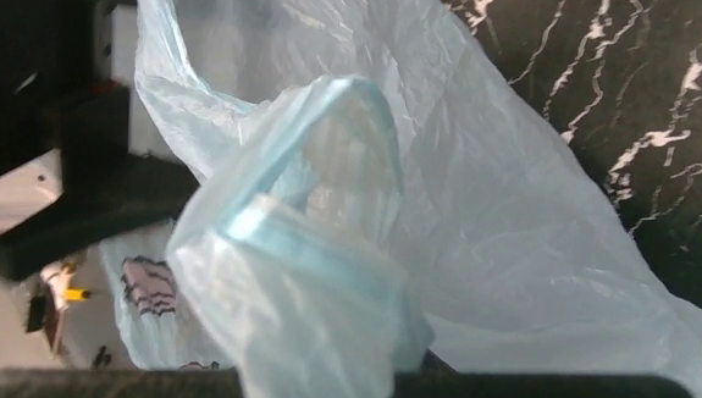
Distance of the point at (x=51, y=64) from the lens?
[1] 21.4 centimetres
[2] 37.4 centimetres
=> 1
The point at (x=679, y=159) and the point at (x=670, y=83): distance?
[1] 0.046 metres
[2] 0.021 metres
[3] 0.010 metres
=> 1
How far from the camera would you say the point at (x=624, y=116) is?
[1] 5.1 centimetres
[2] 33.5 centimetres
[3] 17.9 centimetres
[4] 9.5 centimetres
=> 2
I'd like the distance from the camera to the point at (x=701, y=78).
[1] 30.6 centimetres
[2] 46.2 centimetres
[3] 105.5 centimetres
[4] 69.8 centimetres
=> 1
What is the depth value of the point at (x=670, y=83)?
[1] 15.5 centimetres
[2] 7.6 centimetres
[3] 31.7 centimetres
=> 3
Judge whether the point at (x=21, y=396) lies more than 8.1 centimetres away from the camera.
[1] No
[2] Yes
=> 1
